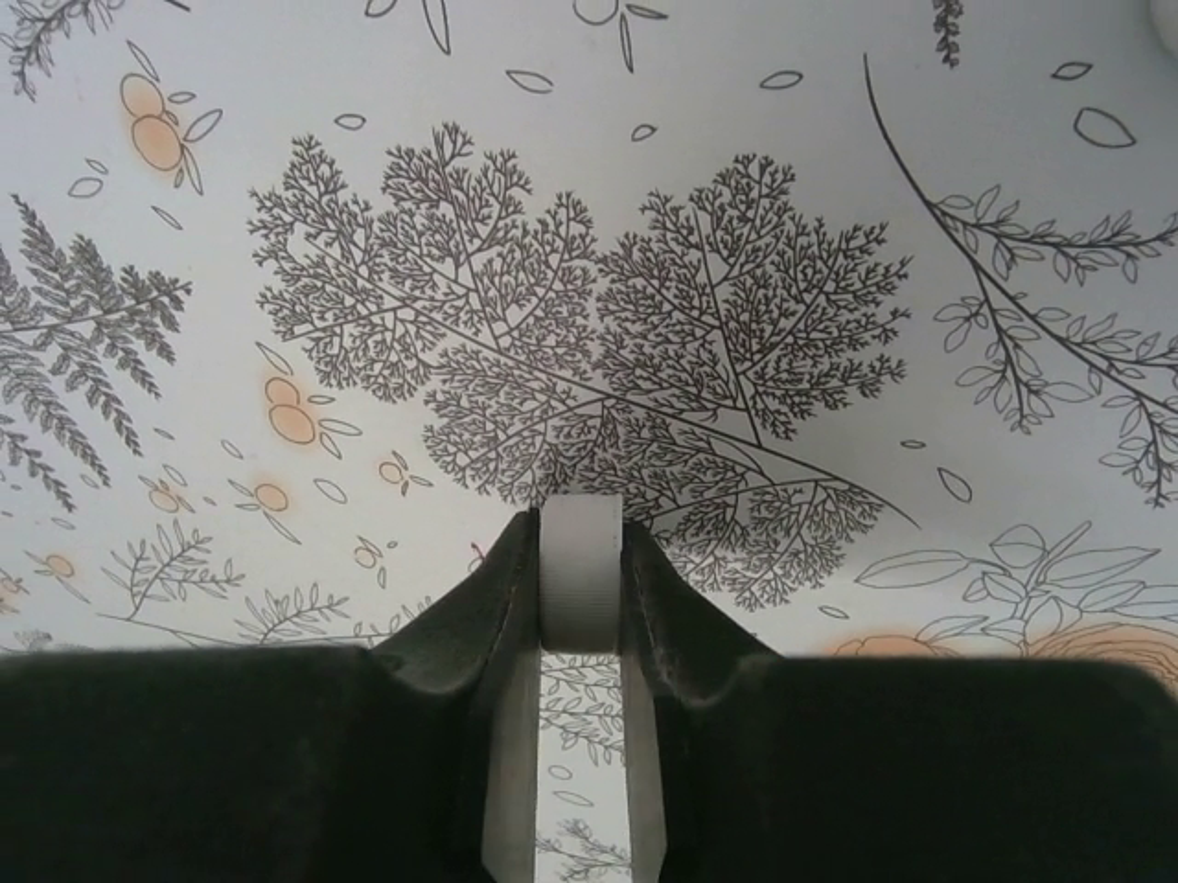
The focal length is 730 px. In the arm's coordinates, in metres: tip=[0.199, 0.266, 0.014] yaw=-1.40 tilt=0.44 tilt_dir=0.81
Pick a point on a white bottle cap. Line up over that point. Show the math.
White bottle cap: at (580, 574)
Spot straight below the gripper: (589, 520)
Offset right in the image ~ 0.005 m
Offset up in the image ~ 0.004 m
Image right, in the arm's axes = (cos(yaw), sin(yaw)) = (cos(-1.40), sin(-1.40)) = (0.170, -0.985)
Image up, in the arm's axes = (-sin(yaw), cos(yaw)) = (0.985, 0.170)
Move = offset right * image right + offset up * image up = 0.005 * (0.170, -0.985) + 0.004 * (0.985, 0.170) = (0.005, -0.004) m
Goal = tip + move = (0.199, 0.266) + (0.005, -0.004) = (0.204, 0.262) m
Length of the move = sqrt(0.005**2 + (-0.004)**2) = 0.006 m
Lined up before the move (within 0.02 m)? 0.006 < 0.02, so yes
